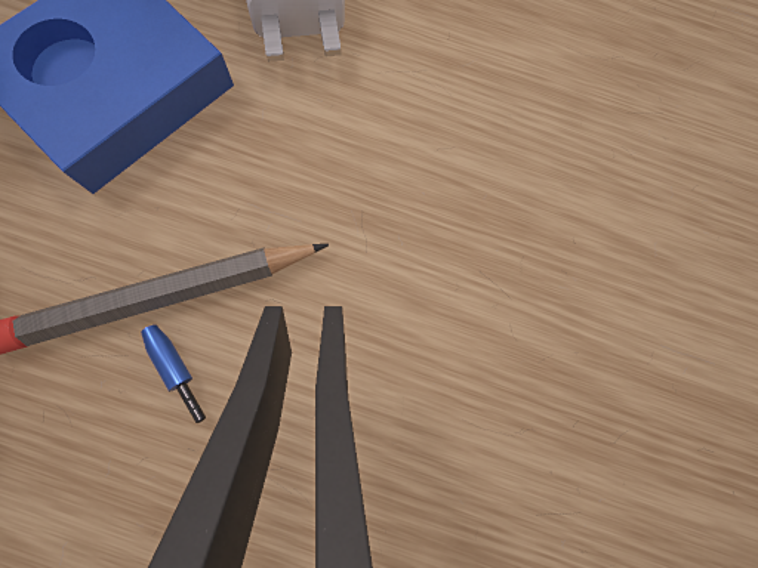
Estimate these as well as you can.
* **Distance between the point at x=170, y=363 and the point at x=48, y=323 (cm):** 4
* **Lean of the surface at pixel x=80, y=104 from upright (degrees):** 90
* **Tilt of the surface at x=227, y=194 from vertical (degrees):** 90
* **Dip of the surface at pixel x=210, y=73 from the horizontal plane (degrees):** 90
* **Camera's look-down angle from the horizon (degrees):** 77
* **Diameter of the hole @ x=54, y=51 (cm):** 3
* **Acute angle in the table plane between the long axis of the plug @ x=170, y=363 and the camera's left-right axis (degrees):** 56
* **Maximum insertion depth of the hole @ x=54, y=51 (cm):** 1
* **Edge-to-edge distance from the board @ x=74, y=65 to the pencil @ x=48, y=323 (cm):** 4
